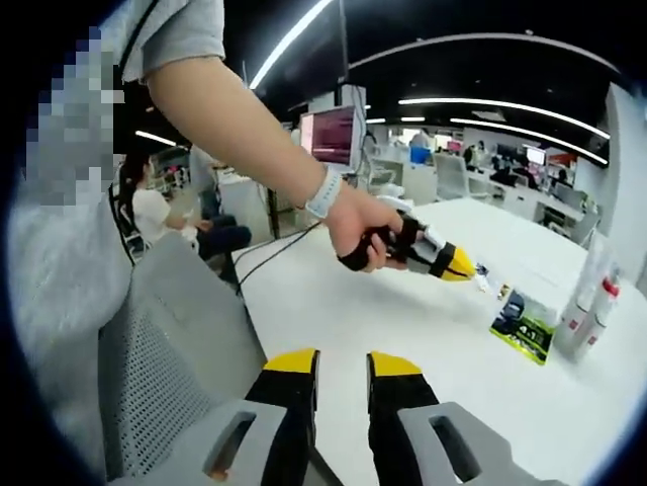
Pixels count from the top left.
Q1. Okay, the surface at (295, 336) versus the surface at (389, 187): which one's closer to the camera?
a. the surface at (295, 336)
b. the surface at (389, 187)
A1. a

Q2. Find the depth of the broad white tabletop located at (404, 314).
a. 19.7 cm
b. 29.6 cm
A2. b

Q3. Looking at this photo, what's the depth of the surface at (366, 421)?
a. 71.1 cm
b. 16.1 cm
c. 33.8 cm
A3. b

Q4. Tell me the distance between the camera and the surface at (238, 150).
a. 5.1 cm
b. 17.7 cm
c. 33.0 cm
d. 9.5 cm
A4. b

